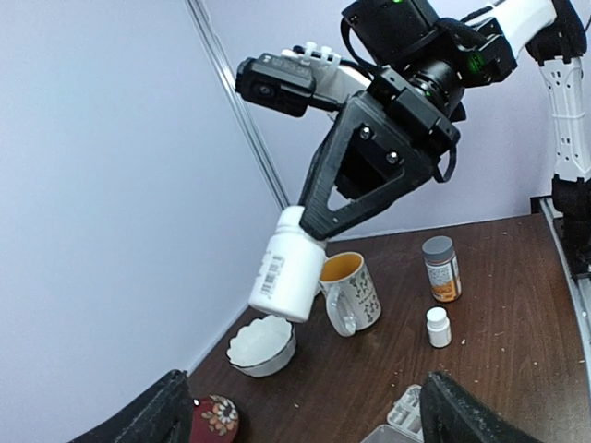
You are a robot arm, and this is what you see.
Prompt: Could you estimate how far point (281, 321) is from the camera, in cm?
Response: 58.4

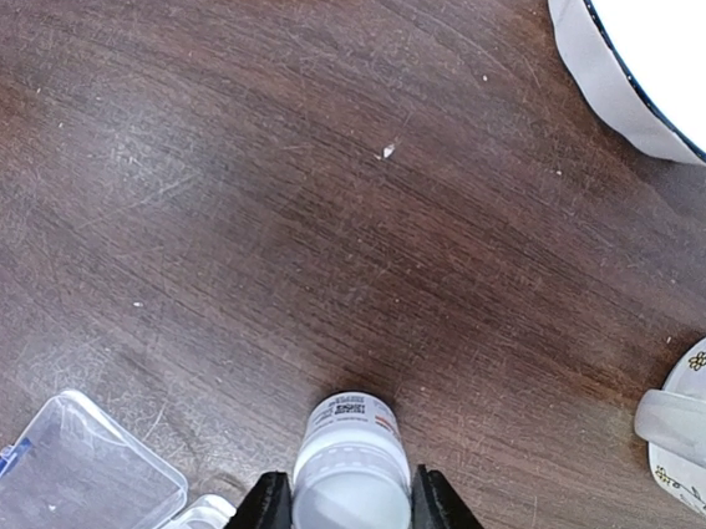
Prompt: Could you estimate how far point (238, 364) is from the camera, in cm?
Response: 15.2

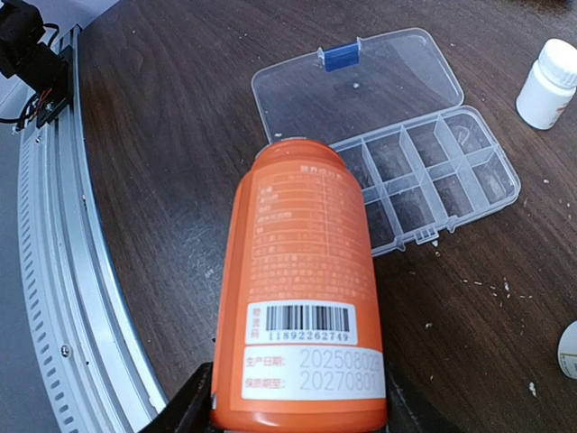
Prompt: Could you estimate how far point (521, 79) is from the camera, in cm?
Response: 17.4

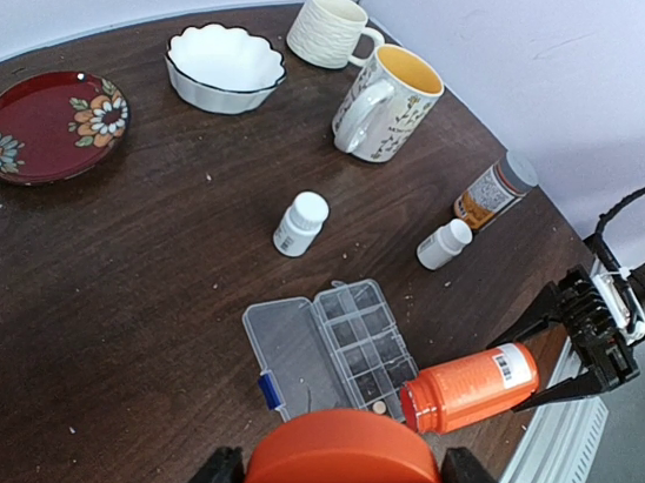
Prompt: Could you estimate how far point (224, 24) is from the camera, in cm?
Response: 52.4

